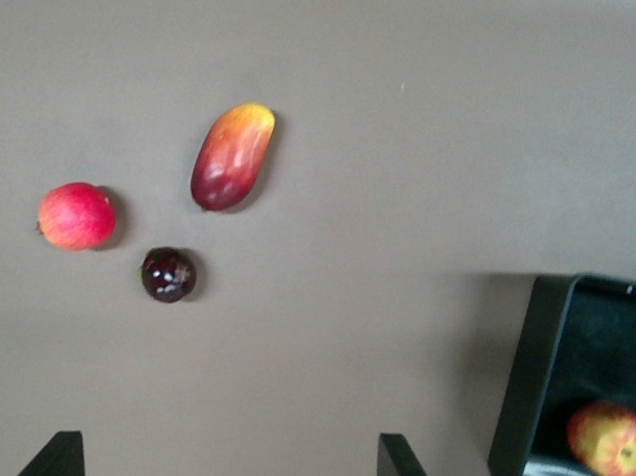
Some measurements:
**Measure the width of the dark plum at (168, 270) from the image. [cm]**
That'd be about 6.0 centimeters.

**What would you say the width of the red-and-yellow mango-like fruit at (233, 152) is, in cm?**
That'd be about 6.4 centimeters.

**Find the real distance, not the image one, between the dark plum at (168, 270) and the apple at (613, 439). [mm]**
approx 454 millimeters

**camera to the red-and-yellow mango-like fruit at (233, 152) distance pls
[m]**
The camera is 0.498 meters from the red-and-yellow mango-like fruit at (233, 152).

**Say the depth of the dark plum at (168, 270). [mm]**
Somewhere near 529 millimeters.

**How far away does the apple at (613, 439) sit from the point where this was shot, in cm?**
That's 45.1 centimeters.

